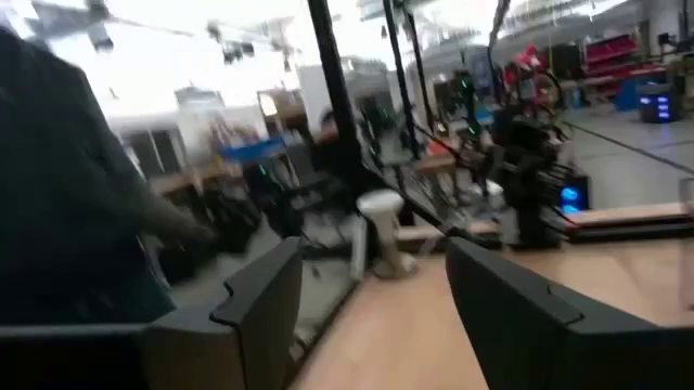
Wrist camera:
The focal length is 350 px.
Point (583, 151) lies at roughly 467.1 centimeters from the camera.
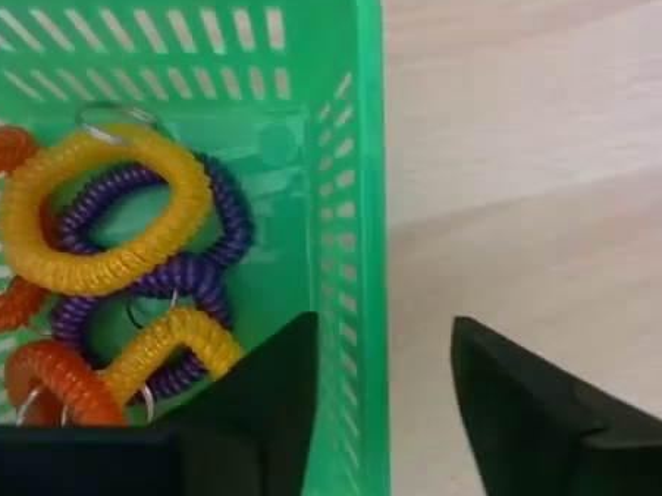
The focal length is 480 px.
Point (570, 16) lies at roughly 16.3 centimeters from the camera.
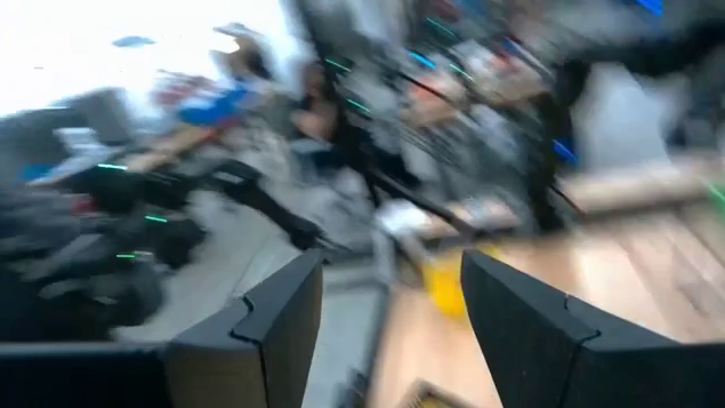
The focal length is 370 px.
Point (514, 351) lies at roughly 7.7 centimeters from the camera.
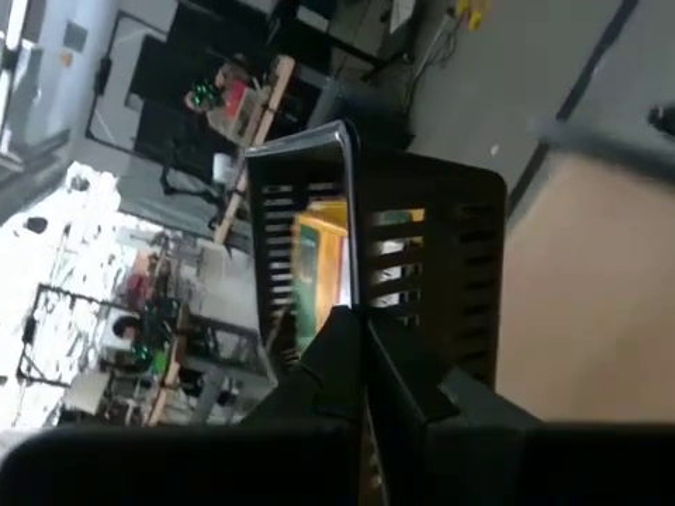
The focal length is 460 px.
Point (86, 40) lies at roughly 276.6 centimeters from the camera.
